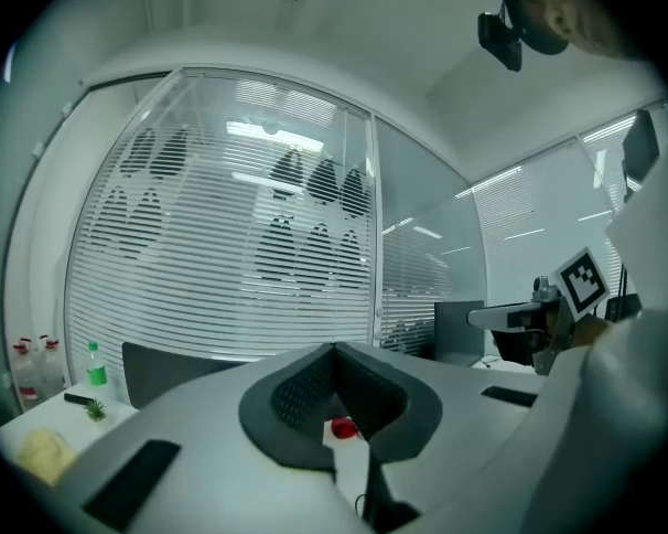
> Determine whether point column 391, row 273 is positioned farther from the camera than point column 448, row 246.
Nope
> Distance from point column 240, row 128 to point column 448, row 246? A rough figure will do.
Looks like 130 centimeters.
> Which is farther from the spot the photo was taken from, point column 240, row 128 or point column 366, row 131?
Probably point column 366, row 131.
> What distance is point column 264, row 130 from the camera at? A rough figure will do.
Estimated at 57 centimeters.
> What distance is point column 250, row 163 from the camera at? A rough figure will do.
Roughly 54 centimeters.
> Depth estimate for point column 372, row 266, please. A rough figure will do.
It's 68 centimeters away.
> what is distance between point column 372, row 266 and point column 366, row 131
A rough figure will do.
Approximately 81 centimeters.
